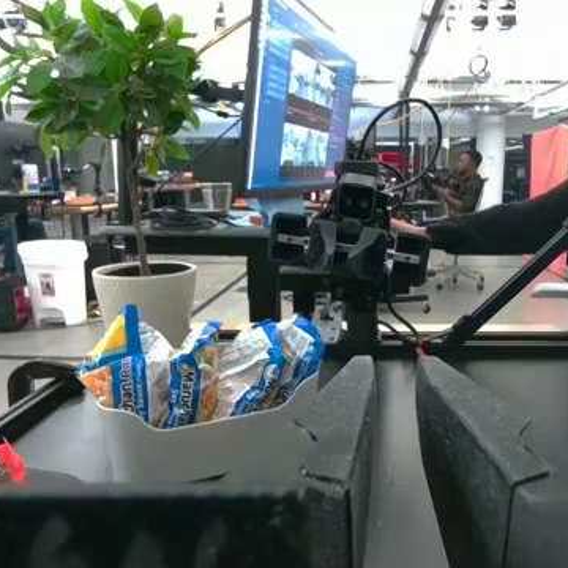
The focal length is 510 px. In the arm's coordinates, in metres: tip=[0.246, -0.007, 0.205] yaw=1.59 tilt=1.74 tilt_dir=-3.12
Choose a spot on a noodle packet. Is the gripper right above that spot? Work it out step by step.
Noodle packet: pixel (253, 362)
Spot straight below the gripper: below the image
Offset right in the image: about -0.101 m
Offset up in the image: about 0.356 m
Image right, in the arm's axes = (cos(yaw), sin(yaw)) = (cos(1.59), sin(1.59)) = (-0.019, 1.000)
Image up, in the arm's axes = (-sin(yaw), cos(yaw)) = (-1.000, -0.019)
Move = offset right * image right + offset up * image up = -0.101 * (-0.019, 1.000) + 0.356 * (-1.000, -0.019) = (-0.354, -0.108) m
Goal = tip + move = (0.246, -0.007) + (-0.354, -0.108) = (-0.108, -0.115) m
Length of the move = sqrt((-0.354)^2 + (-0.108)^2) = 0.370 m
Lined up (within 0.02 m)? 0.370 >= 0.02, so no
